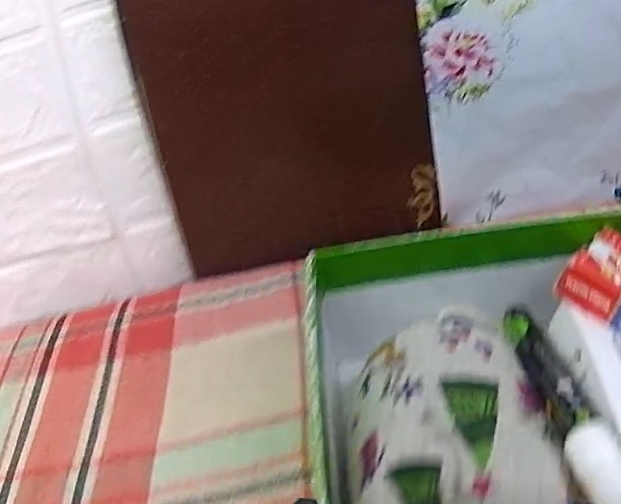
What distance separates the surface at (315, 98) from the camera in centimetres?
39.0
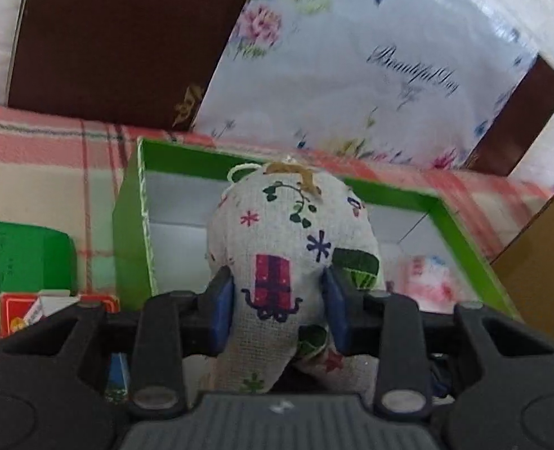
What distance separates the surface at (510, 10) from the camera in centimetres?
44.7
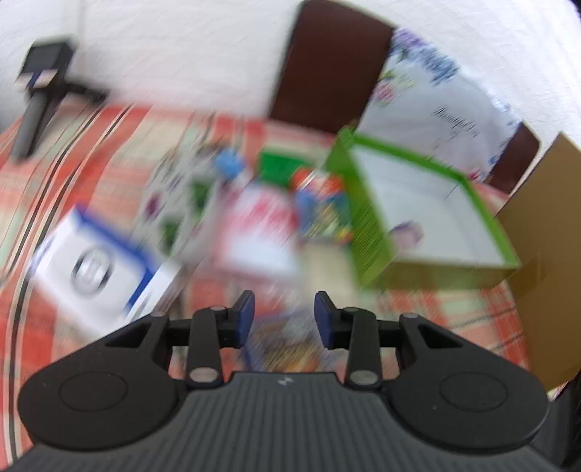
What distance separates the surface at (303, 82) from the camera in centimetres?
40.7
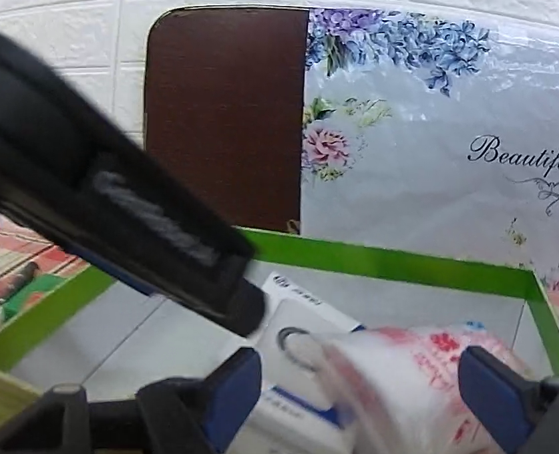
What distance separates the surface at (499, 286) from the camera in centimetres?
31.0
